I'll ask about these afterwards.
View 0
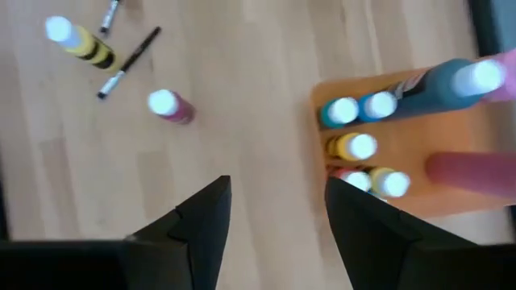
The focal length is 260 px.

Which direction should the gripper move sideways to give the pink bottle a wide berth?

left

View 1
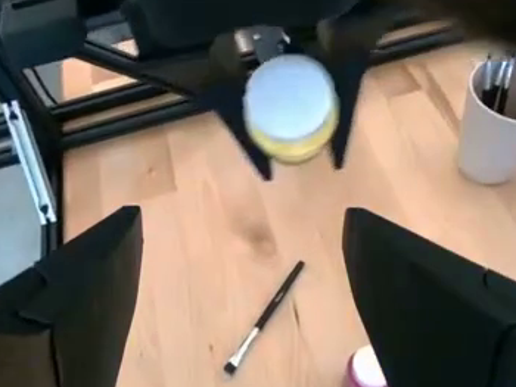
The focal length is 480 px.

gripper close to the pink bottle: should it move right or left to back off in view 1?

left

